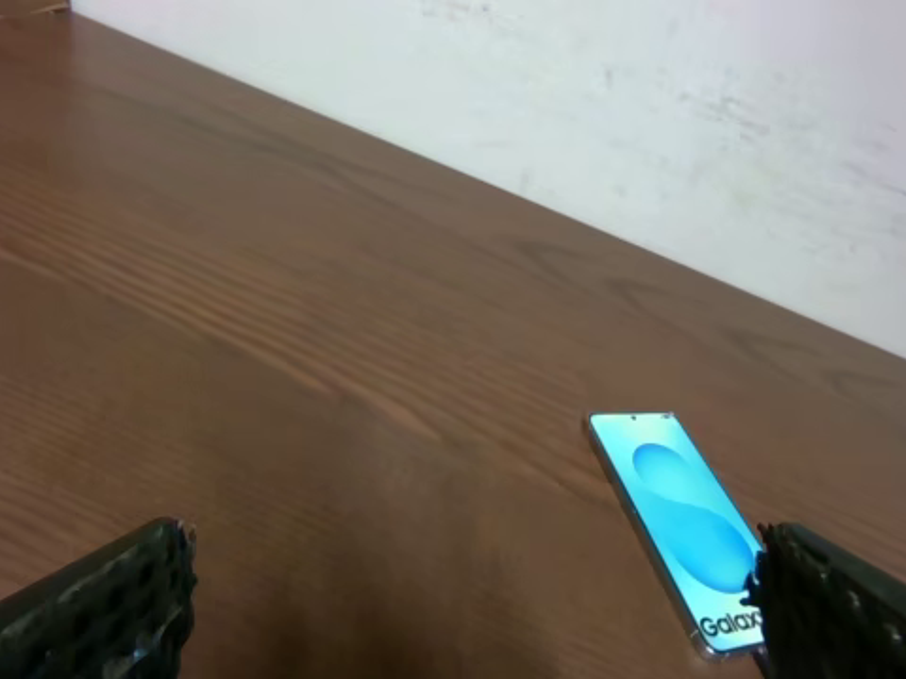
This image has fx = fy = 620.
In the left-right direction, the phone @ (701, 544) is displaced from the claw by 12.0 cm to the right.
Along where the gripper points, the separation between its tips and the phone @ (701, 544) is 16.9 cm.
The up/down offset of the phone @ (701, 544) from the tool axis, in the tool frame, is 16.4 cm down.
